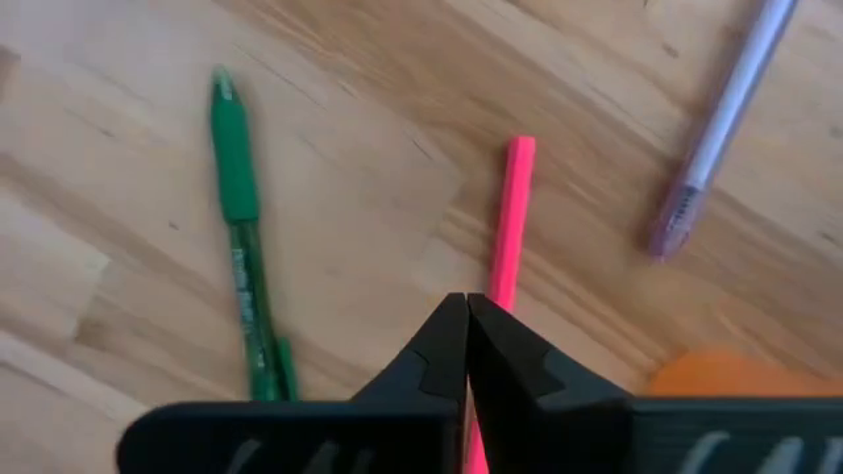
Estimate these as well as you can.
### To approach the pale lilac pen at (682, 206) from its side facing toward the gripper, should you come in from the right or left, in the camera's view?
left

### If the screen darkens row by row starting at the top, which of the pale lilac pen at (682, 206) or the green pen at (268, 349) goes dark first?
the pale lilac pen

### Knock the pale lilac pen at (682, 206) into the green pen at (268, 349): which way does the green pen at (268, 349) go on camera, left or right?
left

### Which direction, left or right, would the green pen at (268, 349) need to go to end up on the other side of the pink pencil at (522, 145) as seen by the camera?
right

